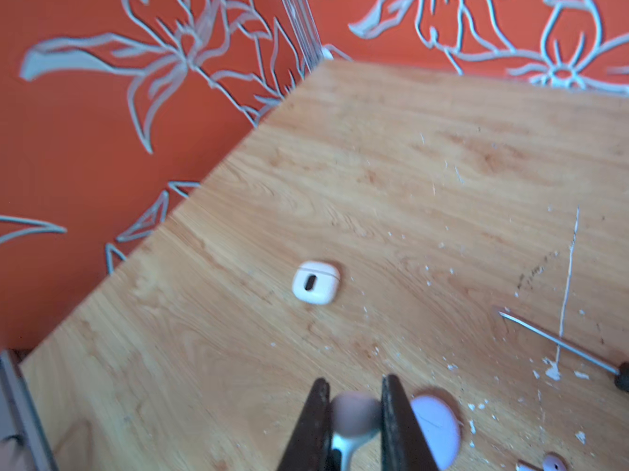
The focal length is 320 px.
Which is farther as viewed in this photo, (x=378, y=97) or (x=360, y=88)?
(x=360, y=88)

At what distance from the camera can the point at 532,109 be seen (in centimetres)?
39.9

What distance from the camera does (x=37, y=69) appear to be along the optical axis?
44.4cm

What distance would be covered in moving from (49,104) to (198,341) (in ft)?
1.182

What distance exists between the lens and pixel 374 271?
0.368 metres

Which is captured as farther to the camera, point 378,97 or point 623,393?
point 378,97

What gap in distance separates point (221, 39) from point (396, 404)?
0.655 metres

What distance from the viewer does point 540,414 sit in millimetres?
243

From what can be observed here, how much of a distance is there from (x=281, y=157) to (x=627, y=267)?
1.568ft

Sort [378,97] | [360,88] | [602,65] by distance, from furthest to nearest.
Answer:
[360,88], [378,97], [602,65]

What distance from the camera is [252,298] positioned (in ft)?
1.368

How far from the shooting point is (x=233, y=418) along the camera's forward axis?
0.345 m

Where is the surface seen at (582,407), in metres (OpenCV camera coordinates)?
(0.216, 0.129, 0.234)

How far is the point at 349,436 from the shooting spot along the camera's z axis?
86 millimetres

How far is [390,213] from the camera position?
0.402 metres

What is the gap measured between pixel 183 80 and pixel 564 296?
2.059 ft

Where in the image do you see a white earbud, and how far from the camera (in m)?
(354, 417), 0.088 m

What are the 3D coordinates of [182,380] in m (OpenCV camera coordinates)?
(-0.145, 0.152, 0.393)
